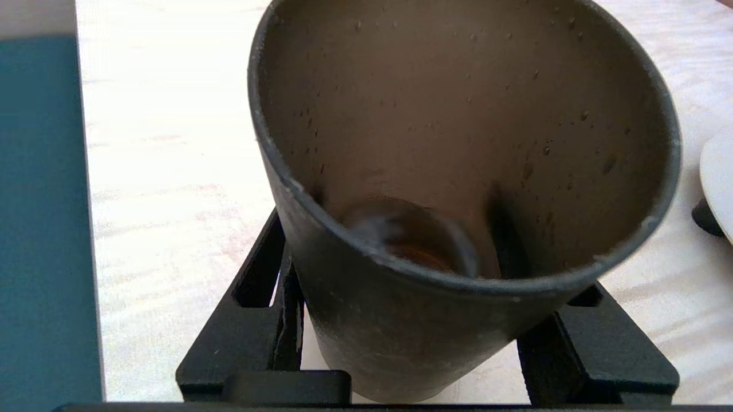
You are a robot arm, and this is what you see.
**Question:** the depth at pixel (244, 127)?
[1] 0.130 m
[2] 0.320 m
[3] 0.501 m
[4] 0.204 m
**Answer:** [4] 0.204 m

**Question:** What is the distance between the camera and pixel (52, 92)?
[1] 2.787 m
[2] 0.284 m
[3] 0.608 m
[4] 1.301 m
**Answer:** [3] 0.608 m

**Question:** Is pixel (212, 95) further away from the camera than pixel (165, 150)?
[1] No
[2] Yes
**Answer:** [2] Yes

